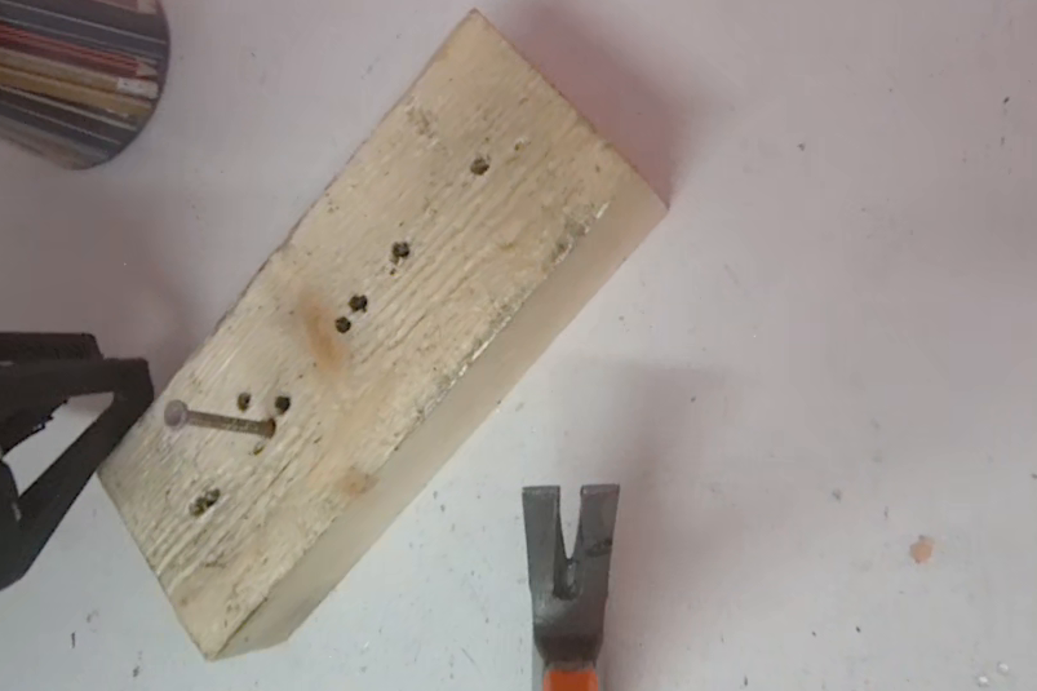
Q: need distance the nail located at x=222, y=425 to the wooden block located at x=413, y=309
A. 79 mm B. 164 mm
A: A
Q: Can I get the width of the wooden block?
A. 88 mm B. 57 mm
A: A
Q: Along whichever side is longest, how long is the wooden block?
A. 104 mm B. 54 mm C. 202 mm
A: C
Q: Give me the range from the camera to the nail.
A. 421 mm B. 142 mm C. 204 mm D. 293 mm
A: D
